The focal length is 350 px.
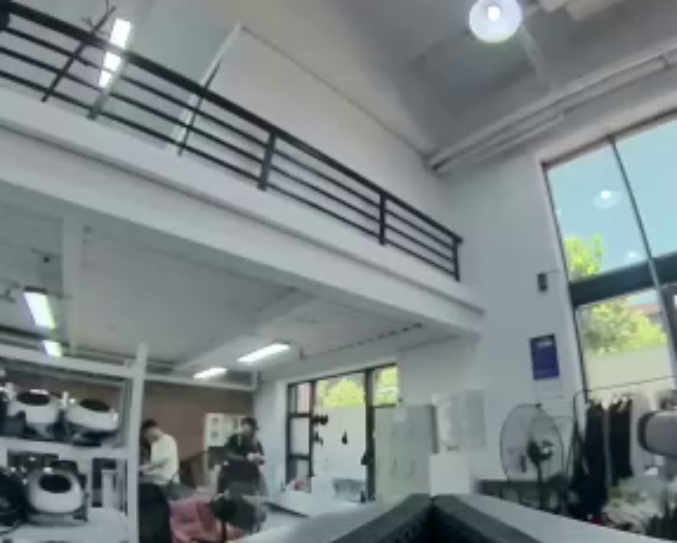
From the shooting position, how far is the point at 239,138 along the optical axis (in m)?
3.180

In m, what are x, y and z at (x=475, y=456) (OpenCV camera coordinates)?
(1.519, 2.148, 3.558)

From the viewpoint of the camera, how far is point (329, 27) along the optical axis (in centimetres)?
437.5

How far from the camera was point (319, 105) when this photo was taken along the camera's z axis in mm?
4142

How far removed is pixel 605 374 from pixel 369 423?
3.979 m

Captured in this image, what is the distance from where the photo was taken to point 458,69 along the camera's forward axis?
4.713 m

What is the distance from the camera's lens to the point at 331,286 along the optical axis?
299.0 cm

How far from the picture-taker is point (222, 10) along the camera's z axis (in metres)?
3.499

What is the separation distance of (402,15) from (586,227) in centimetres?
360.5

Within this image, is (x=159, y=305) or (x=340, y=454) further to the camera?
(x=340, y=454)

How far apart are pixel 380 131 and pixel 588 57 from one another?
2938 mm

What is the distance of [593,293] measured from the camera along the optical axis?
3.403 metres

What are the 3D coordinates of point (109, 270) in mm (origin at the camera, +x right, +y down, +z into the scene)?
(-2283, -58, 3458)

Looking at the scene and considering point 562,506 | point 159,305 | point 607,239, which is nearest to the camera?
point 562,506

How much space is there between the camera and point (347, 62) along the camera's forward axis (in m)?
4.465

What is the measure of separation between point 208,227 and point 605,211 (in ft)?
13.882

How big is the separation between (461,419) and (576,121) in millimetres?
4122

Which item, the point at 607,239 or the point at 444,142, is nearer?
the point at 607,239

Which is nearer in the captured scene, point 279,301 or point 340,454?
point 279,301

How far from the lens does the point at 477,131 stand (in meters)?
4.956

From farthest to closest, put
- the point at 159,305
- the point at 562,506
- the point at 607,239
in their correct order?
the point at 159,305 > the point at 607,239 > the point at 562,506

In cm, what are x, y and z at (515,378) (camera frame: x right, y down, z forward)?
(201.6, 123.0, 364.0)

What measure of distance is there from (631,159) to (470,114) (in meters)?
2.503
